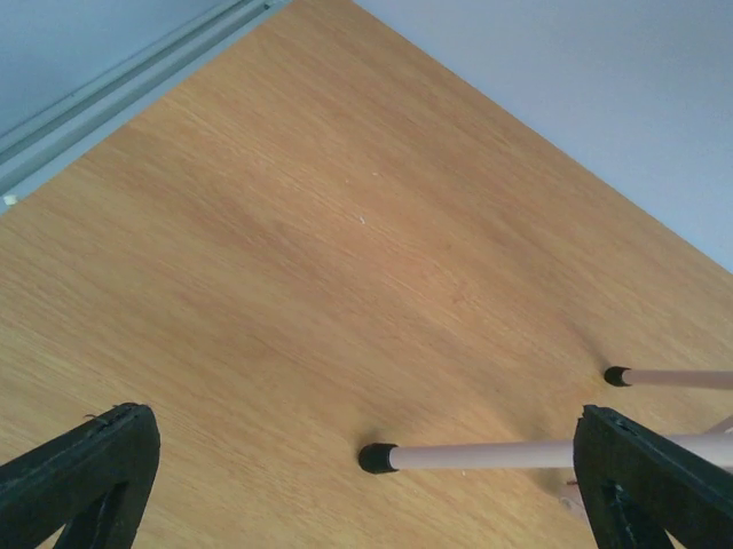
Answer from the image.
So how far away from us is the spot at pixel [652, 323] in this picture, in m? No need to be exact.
~0.51 m
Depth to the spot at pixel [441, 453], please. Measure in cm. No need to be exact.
~26 cm
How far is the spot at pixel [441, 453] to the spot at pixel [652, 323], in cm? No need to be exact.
~38 cm
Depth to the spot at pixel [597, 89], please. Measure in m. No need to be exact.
~0.54 m
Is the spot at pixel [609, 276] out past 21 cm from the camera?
Yes
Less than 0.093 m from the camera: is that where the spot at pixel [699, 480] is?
Yes
